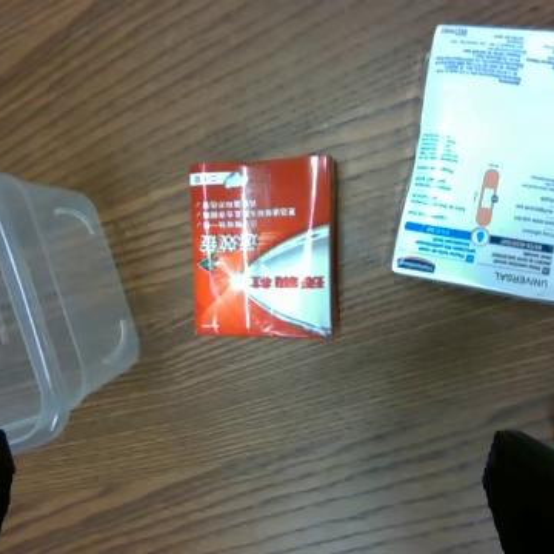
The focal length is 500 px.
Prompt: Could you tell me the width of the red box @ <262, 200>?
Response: Close to 7.0 cm.

